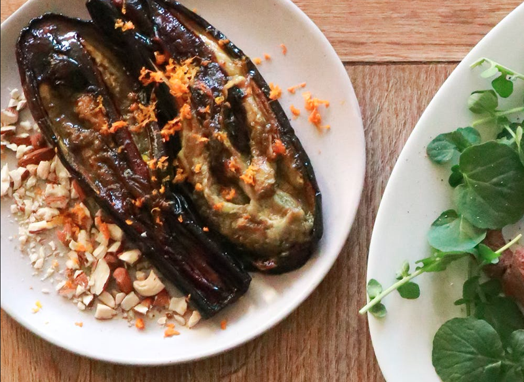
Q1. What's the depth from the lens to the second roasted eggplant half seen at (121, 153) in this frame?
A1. ~43.4 cm

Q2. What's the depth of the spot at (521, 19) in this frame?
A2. ~42.2 cm

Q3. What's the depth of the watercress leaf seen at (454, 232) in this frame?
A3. ~41.6 cm

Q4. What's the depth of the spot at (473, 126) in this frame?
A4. ~42.4 cm

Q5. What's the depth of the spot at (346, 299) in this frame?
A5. ~44.8 cm

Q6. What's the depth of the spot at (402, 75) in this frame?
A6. ~45.1 cm

